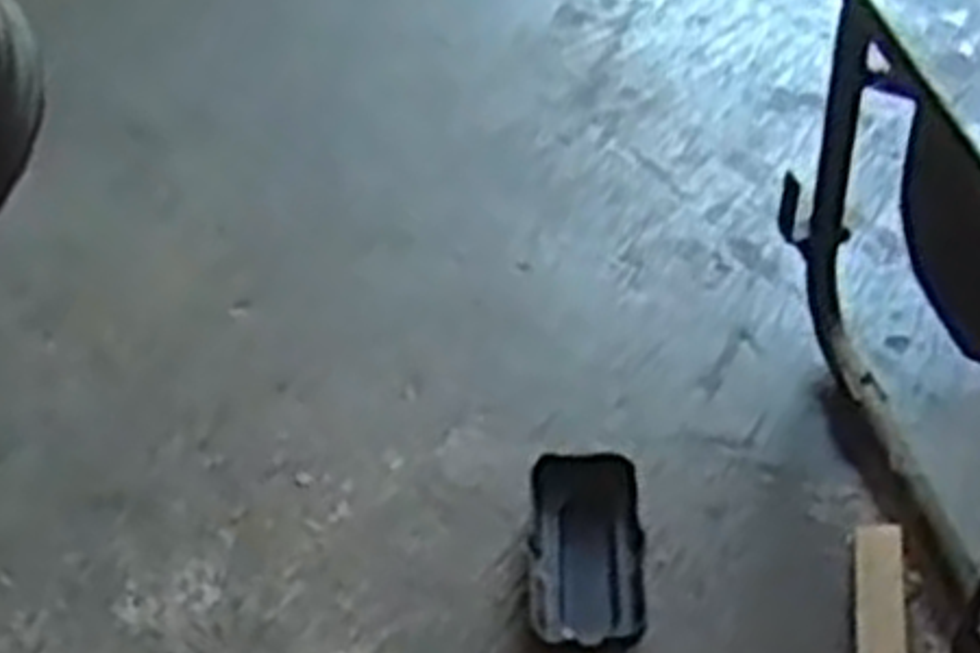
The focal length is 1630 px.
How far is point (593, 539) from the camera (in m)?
0.754
